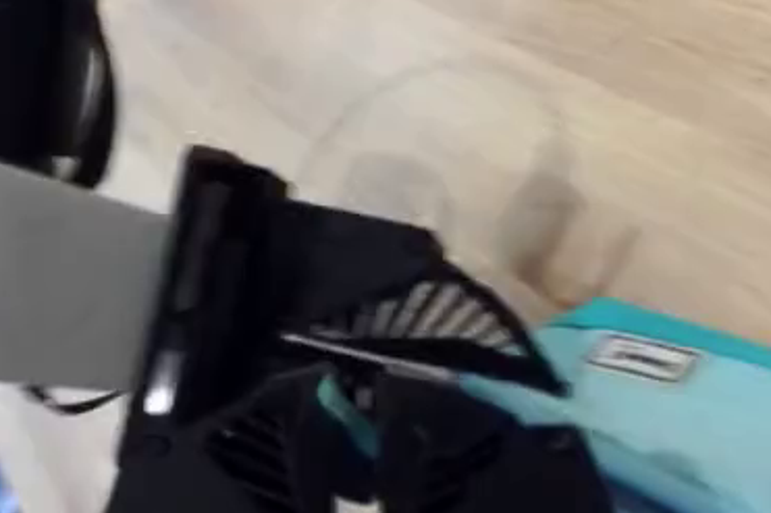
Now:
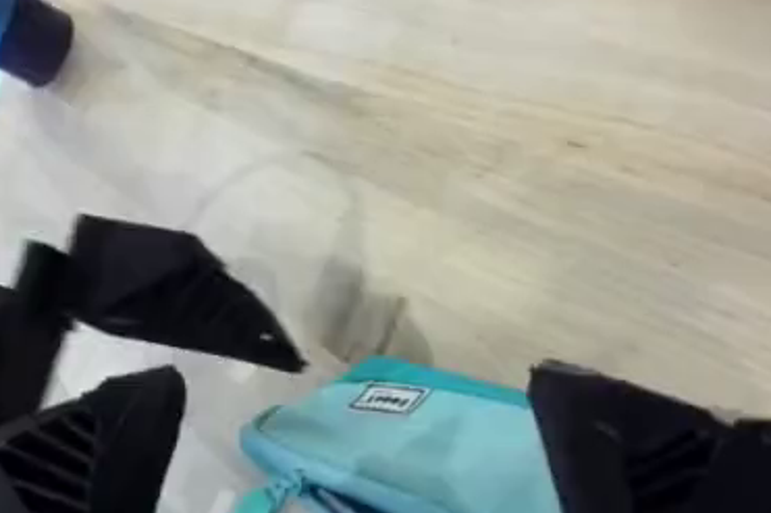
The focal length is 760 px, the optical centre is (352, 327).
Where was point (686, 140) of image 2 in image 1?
out of view
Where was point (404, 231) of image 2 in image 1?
[643, 145]
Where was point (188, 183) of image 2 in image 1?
[342, 68]
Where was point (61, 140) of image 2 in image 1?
[182, 9]
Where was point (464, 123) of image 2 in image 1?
[746, 12]
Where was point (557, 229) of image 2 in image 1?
out of view
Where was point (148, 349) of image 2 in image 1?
hidden
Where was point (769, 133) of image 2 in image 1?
out of view
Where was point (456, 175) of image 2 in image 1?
[728, 79]
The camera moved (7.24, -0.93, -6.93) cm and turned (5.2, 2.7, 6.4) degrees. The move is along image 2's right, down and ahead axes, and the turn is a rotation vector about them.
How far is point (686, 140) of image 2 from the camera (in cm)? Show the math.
Same point in image 1: out of view, so can't triangulate
Estimated depth ≈ 31.8 cm
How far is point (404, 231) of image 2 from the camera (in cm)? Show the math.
Same point in image 1: (643, 145)
Lens distortion: small
Without the rotation = (643, 145) rotated by (-5.2, -2.7, -6.4) degrees = (580, 191)
Parallax in x = 580 - 404 = 176 px
Pixels from centre = 580 - 352 = 228 px
Depth = (focal length * move right - pixels from centre * move ahead) / parallax = (760 * 7.24 - 228 * (-6.93)) / 176 = (5502.4 - (-1580.04)) / 176 = 7082.44 / 176 = 40.2 cm
